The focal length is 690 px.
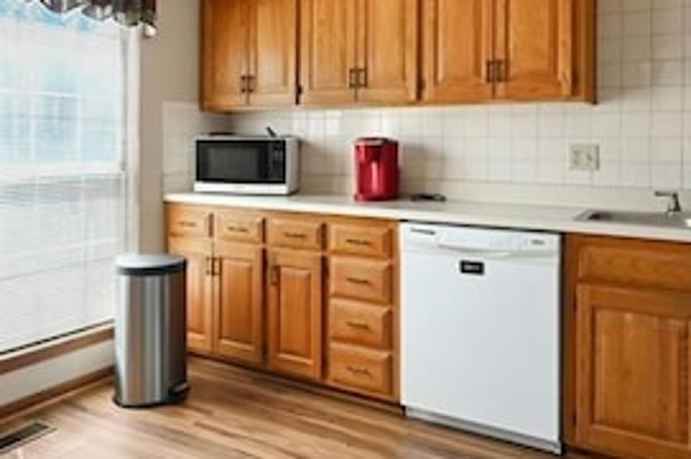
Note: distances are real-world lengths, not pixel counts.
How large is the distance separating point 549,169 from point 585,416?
1155mm

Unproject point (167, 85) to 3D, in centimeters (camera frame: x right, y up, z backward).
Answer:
(-102, 82, -371)

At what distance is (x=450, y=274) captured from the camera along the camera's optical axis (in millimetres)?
3119

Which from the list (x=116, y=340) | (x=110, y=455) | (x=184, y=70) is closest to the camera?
(x=110, y=455)

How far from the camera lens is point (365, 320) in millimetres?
3340

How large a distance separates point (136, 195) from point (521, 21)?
2.07 m

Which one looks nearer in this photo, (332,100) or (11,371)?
(11,371)

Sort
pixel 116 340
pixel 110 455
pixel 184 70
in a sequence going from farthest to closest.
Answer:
pixel 184 70, pixel 116 340, pixel 110 455

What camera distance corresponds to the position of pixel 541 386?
3.03 meters

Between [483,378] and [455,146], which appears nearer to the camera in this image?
[483,378]

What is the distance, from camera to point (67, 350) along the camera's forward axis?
321 cm

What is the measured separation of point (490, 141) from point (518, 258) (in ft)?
2.86

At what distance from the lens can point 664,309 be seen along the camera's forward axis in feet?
9.35

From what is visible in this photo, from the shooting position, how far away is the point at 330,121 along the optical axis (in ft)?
13.0

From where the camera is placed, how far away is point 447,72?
11.0ft

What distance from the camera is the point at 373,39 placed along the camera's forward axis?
3496 mm

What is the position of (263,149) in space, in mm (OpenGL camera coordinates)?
(-466, 445, -3715)

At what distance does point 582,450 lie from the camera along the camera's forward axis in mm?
3043

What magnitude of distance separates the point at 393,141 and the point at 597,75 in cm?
98

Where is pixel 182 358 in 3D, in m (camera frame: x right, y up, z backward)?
(-0.81, -0.61, -3.32)

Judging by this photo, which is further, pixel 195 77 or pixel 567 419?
pixel 195 77

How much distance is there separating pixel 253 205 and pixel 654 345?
1780 millimetres

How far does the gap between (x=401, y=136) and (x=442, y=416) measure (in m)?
1.44
